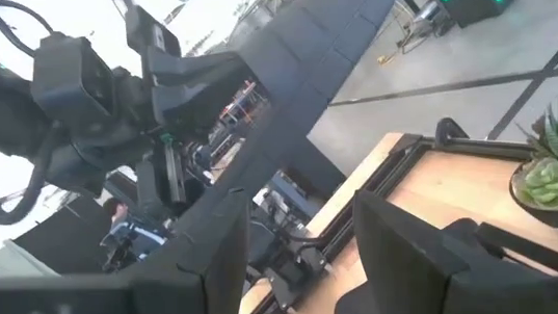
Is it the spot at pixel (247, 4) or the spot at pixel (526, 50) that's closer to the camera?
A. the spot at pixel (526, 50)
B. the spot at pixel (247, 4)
A
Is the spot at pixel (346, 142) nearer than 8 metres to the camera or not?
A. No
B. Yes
B
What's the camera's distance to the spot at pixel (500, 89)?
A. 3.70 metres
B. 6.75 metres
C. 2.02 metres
C
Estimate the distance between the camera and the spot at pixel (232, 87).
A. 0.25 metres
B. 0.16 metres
A
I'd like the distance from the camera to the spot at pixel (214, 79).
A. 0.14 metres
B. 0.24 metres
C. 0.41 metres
B
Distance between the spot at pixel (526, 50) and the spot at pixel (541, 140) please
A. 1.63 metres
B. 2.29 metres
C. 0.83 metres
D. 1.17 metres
B
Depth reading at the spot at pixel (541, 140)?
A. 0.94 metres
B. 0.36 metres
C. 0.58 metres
B
